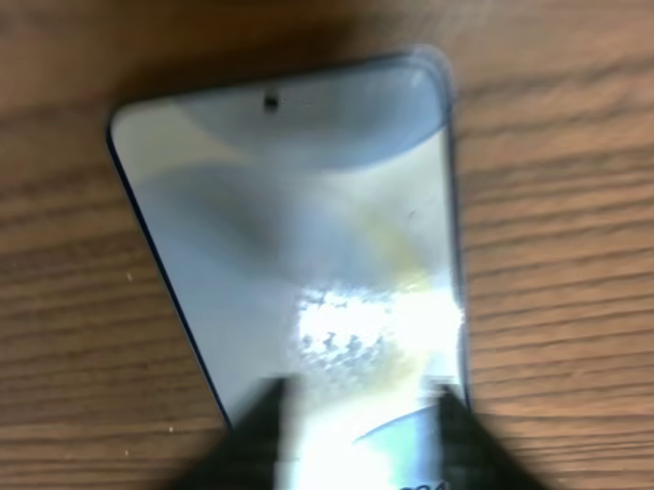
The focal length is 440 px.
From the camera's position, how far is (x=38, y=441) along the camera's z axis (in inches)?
5.97

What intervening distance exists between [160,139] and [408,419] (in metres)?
0.104

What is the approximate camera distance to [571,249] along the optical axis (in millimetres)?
117

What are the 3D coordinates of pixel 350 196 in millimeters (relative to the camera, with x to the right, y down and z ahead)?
(6, -11, 102)

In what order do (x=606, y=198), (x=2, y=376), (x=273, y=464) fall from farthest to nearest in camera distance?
(x=2, y=376) > (x=606, y=198) > (x=273, y=464)

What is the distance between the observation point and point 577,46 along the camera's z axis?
0.307 ft

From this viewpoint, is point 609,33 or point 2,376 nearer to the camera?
point 609,33

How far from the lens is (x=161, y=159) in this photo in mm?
101

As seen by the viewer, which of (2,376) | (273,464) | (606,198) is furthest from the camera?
(2,376)

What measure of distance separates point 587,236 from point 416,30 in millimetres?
71

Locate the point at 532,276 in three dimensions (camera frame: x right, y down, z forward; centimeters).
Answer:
(5.8, 0.9, 12.1)

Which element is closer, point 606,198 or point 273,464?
point 273,464

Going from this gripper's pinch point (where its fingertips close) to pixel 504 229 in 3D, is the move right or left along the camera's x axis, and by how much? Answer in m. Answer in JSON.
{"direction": "right", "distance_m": 0.040}

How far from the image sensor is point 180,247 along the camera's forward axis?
0.112m

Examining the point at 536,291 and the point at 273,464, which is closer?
the point at 273,464

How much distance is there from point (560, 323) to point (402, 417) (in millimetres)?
56

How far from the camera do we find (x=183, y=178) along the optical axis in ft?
0.336

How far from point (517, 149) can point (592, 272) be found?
46mm

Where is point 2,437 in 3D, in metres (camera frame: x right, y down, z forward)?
(-0.104, 0.062, 0.151)

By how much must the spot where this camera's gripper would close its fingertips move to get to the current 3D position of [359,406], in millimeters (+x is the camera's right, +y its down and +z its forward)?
(2, 15, 38)

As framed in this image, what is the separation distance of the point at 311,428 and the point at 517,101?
10.9 centimetres

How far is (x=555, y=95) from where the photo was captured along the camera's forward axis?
0.098 meters

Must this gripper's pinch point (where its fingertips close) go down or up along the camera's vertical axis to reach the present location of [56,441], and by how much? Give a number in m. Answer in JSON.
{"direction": "down", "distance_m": 0.030}

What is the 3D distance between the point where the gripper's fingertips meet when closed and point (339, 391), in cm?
3.7

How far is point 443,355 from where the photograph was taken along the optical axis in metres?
0.126

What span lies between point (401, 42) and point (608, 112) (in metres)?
0.053

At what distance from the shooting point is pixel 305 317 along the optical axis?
0.119m
